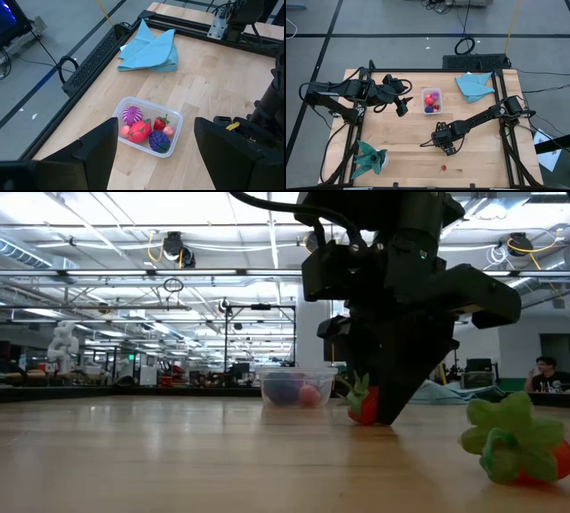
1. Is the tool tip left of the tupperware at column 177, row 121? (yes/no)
yes
